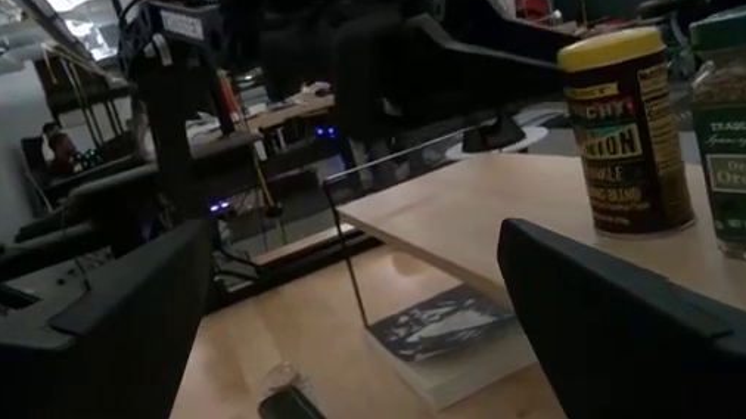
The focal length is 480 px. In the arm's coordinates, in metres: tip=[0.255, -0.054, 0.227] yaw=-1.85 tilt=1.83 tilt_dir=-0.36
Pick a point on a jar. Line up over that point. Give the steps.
Jar: at (734, 37)
Spot straight below the gripper: below the image
Offset right in the image ≈ 0.171 m
Offset up in the image ≈ 0.089 m
Image right, in the arm's axes = (cos(yaw), sin(yaw)) = (cos(-1.85), sin(-1.85)) = (-0.276, -0.961)
Image up, in the arm's axes = (-sin(yaw), cos(yaw)) = (0.961, -0.276)
Move = offset right × image right + offset up × image up = 0.171 × (-0.276, -0.961) + 0.089 × (0.961, -0.276) = (0.038, -0.189) m
Target = tip + move = (0.255, -0.054) + (0.038, -0.189) = (0.293, -0.243) m
Distance to move = √(0.038² + (-0.189)²) = 0.193 m
Lined up to begin with (within 0.02 m)? 0.193 ≥ 0.02, so no
